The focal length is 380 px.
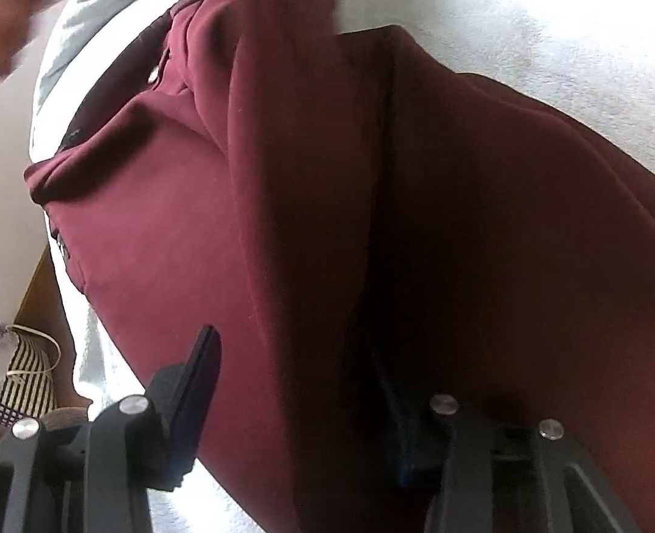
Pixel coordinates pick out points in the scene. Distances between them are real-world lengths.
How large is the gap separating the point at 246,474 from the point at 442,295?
0.099 meters

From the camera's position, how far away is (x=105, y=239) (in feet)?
0.673

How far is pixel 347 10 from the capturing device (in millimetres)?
207

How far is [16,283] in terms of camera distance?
3.159 feet

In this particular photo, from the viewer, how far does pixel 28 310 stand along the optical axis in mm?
1006

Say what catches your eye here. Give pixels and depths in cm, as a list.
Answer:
- pants [470,241]: 12.6 cm
- striped bag [25,369]: 92.4 cm

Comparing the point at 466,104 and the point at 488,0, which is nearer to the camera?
the point at 466,104

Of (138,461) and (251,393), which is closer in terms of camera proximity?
(138,461)

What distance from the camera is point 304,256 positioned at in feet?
0.386

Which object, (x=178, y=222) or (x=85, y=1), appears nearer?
(x=178, y=222)

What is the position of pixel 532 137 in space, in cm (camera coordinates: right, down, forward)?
(7.9, -4.7, 12.1)

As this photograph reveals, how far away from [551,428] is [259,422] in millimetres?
102

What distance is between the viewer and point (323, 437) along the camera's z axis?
11.0 centimetres

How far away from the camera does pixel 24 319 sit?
1002mm

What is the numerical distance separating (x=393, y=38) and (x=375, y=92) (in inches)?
1.42

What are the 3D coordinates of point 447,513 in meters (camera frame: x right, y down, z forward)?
(0.022, 0.043, 0.053)

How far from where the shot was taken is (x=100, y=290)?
19.3 cm

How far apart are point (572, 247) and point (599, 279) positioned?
1.5cm
